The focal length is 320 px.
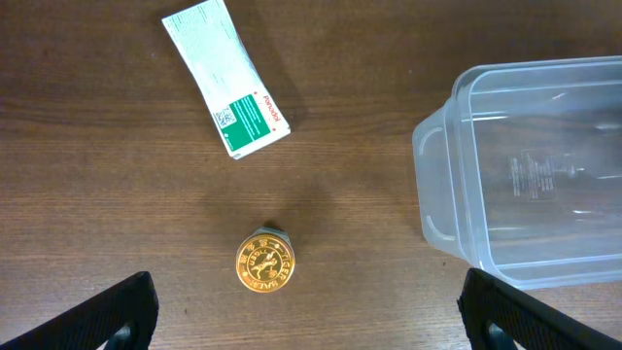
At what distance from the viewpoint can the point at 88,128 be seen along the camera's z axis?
0.261 m

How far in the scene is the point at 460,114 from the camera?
18.0 cm

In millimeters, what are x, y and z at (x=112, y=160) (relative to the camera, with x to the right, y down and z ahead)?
(-166, -13, 260)

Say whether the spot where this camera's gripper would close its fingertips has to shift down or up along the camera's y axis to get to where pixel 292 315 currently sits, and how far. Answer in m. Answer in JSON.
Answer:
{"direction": "down", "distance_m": 0.081}

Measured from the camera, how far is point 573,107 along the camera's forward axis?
11.51 inches

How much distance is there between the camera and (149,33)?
0.274m

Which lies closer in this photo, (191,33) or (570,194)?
(191,33)

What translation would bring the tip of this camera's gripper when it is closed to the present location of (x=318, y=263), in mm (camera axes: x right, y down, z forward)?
(6, 40, 170)

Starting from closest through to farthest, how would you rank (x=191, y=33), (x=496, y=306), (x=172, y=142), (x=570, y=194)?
(x=496, y=306)
(x=191, y=33)
(x=172, y=142)
(x=570, y=194)

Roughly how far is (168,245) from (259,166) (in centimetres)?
9.8

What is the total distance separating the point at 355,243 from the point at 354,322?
0.065 metres

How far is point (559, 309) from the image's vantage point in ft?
0.914

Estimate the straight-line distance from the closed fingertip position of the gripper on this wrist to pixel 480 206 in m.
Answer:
0.119

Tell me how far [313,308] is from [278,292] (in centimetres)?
3.2

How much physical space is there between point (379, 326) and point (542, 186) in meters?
0.196

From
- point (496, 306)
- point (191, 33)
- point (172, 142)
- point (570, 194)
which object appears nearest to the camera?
point (496, 306)

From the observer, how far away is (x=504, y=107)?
269 mm

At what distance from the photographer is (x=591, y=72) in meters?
0.200

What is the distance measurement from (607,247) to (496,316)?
30.9 cm

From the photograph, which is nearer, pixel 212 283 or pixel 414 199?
pixel 212 283

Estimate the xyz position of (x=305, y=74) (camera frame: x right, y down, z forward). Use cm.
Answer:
(-0.6, -9.1, 28.1)

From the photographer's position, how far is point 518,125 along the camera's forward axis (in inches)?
11.48

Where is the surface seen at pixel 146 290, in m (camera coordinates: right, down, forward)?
(-0.048, 0.033, 0.090)

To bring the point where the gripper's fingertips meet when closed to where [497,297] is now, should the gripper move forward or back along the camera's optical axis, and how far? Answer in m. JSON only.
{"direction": "back", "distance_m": 0.017}

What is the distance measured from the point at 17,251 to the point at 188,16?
0.229 meters

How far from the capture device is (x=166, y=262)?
25.6 centimetres
